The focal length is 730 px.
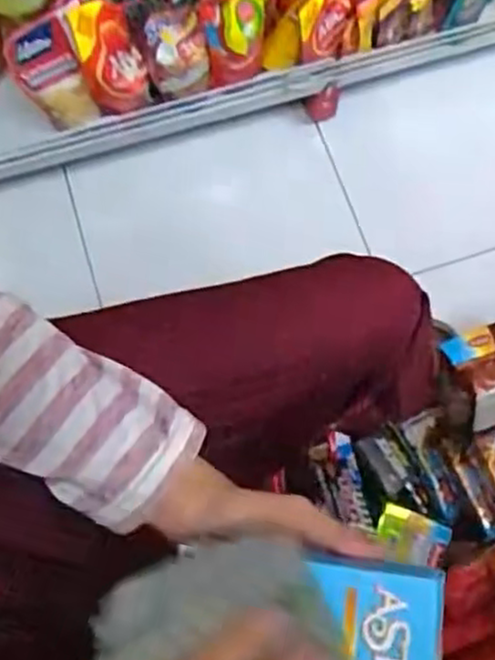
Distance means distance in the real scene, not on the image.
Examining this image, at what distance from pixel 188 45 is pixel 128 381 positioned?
21.11 inches

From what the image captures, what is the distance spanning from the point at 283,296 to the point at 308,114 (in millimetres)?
645

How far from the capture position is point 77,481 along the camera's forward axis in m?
0.46

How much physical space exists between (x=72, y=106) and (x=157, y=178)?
25.5cm

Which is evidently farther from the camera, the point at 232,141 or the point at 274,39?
the point at 232,141

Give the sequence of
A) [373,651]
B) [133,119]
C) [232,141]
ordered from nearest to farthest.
[373,651] < [133,119] < [232,141]

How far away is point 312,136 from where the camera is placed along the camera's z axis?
1.13 meters

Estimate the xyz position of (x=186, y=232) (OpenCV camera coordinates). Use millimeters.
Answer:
(-99, -159, 1176)

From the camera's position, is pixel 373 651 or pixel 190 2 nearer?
pixel 373 651

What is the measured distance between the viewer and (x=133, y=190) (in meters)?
1.15

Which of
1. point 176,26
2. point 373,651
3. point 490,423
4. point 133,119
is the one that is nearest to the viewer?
point 373,651

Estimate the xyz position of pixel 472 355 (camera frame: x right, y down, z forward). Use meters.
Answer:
(0.233, 0.026, 0.750)

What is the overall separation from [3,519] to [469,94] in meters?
0.95

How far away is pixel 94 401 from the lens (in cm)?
46.7

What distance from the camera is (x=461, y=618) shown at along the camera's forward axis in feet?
2.52

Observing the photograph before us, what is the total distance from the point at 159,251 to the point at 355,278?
2.212 ft

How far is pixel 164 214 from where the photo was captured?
116.9 cm

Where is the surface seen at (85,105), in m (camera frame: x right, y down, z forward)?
(-0.207, -0.287, 0.913)

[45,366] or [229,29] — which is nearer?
[45,366]

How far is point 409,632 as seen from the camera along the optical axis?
37.1cm

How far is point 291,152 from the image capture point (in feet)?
3.73

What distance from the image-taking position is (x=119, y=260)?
118.5cm

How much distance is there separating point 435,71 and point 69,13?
0.58 m
